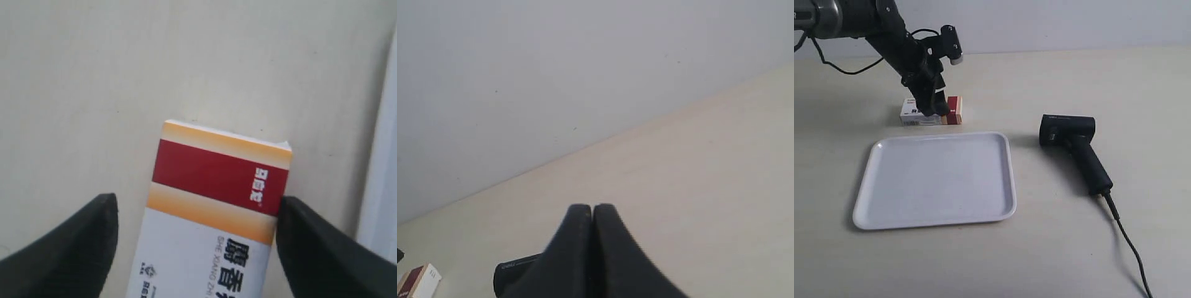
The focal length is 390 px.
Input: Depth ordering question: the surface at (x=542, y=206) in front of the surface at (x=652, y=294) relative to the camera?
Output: no
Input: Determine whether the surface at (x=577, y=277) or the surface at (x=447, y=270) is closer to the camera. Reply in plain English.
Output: It looks like the surface at (x=577, y=277) is nearer.
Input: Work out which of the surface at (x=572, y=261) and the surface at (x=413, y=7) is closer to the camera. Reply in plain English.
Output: It's the surface at (x=572, y=261).
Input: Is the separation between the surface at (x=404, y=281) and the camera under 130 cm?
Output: yes
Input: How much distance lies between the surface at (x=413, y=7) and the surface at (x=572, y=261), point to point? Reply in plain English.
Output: Approximately 61.9 cm.
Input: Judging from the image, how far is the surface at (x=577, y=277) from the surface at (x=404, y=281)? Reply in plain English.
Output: About 55.1 cm.
